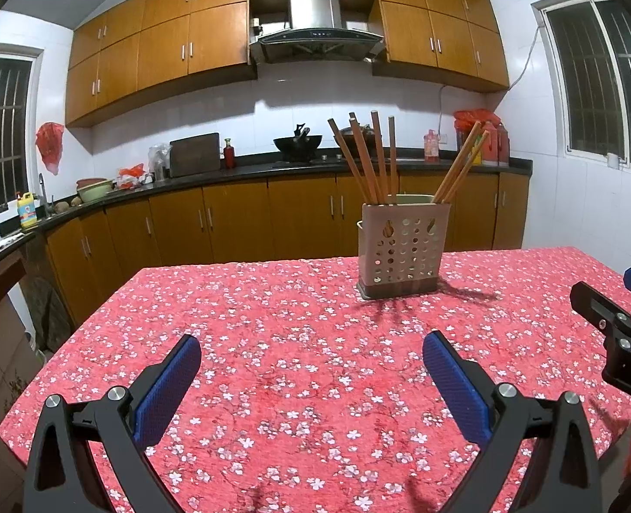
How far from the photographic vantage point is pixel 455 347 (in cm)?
27.5

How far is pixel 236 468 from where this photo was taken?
0.155 m

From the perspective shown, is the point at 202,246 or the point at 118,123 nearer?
the point at 202,246

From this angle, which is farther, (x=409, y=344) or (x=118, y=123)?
(x=118, y=123)

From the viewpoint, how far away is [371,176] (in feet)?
1.038

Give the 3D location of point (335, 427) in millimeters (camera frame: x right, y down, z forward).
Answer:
(17, 147, 195)

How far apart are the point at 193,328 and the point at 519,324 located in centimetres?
46.1

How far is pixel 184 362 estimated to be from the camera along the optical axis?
3.61 inches

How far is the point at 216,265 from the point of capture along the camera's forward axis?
535mm

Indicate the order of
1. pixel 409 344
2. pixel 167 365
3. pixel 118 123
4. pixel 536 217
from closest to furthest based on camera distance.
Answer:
pixel 167 365
pixel 409 344
pixel 536 217
pixel 118 123

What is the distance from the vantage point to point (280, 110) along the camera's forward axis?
1.772 m

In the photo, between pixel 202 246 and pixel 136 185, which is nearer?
pixel 202 246

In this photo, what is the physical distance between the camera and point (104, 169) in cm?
174.8

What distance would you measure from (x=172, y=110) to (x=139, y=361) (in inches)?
83.62

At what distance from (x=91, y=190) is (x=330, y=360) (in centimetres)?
223.1

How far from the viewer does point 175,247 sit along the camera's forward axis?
1.495 m

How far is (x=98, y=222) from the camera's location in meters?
1.288

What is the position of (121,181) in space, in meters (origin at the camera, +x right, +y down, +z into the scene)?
(-1.523, -0.592, 1.647)

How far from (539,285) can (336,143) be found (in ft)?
5.851

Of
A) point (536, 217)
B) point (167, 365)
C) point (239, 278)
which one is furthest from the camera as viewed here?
point (536, 217)

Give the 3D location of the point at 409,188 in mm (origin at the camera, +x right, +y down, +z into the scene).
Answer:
(561, -402, 1489)

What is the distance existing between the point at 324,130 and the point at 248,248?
1.054 metres

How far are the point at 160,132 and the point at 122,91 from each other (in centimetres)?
52.0
